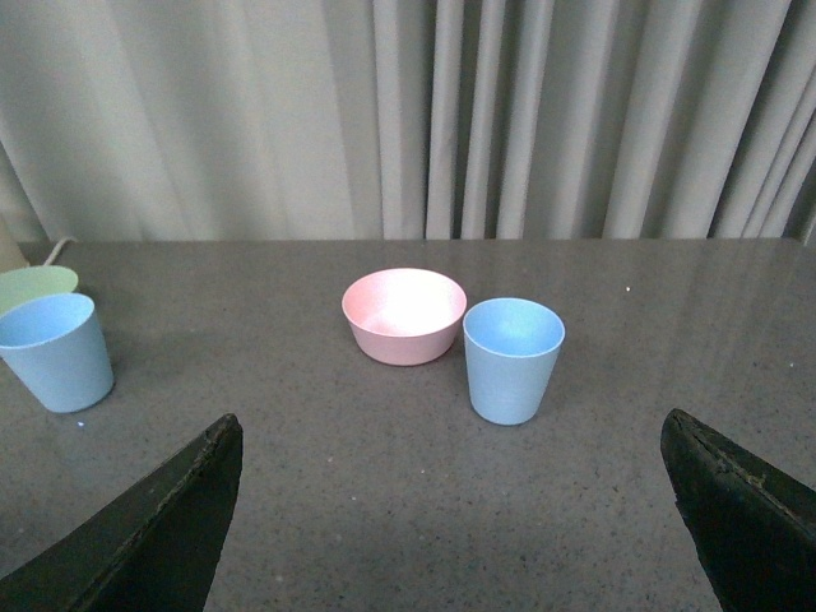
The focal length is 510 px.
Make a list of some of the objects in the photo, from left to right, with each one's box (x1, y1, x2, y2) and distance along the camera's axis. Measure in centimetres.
light blue cup: [0, 293, 113, 413]; 39.0 cm
light green bowl: [0, 265, 78, 316]; 56.7 cm
pink bowl: [342, 268, 467, 366]; 53.9 cm
light blue cup: [463, 297, 565, 425]; 43.0 cm

